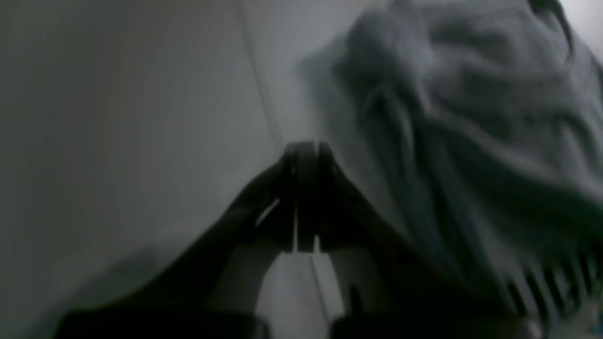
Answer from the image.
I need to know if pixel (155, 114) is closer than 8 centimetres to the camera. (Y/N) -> N.
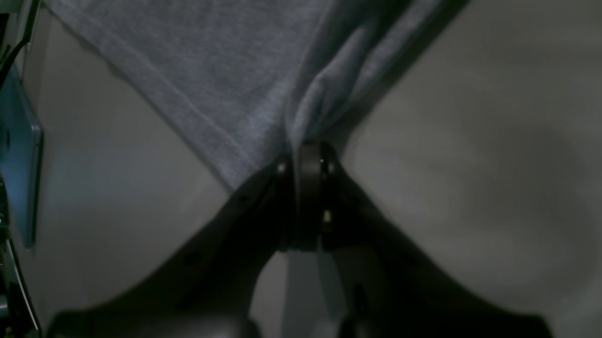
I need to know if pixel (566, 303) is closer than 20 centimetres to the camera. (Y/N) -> Y.
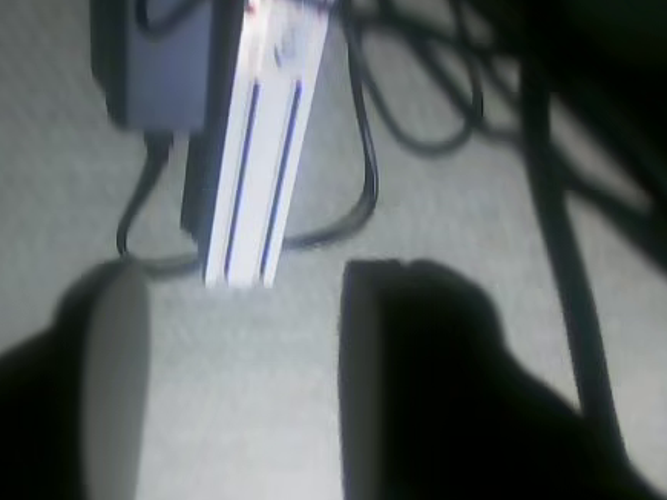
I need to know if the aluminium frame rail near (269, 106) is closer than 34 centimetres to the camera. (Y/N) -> N.
